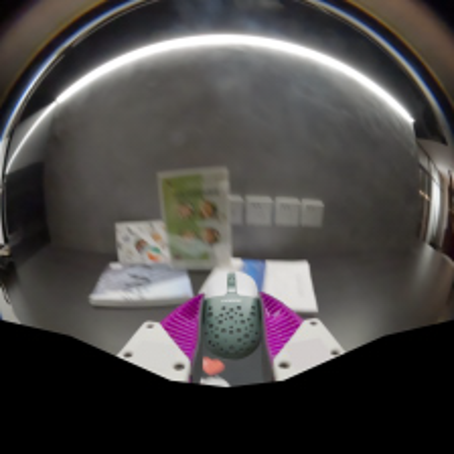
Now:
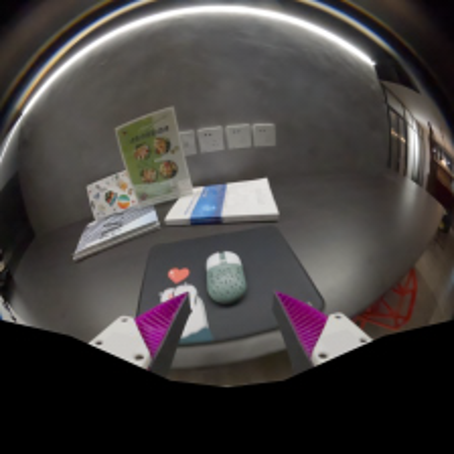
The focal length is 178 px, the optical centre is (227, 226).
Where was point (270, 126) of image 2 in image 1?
[319, 206]
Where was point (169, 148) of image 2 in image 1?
[214, 214]
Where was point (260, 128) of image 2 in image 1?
[309, 207]
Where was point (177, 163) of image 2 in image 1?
[220, 232]
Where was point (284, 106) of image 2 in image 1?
[336, 183]
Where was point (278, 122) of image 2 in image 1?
[327, 202]
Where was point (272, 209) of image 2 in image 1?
[311, 305]
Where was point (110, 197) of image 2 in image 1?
[140, 245]
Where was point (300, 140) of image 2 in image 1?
[344, 221]
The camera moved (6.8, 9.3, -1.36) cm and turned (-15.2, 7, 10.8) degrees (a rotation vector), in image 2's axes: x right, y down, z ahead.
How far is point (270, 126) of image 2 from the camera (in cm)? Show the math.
In image 1: (319, 206)
Lens distortion: too large to triangulate
Depth ≈ 58.6 cm
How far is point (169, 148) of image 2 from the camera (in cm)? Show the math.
In image 1: (214, 214)
Lens distortion: too large to triangulate
Depth ≈ 50.9 cm
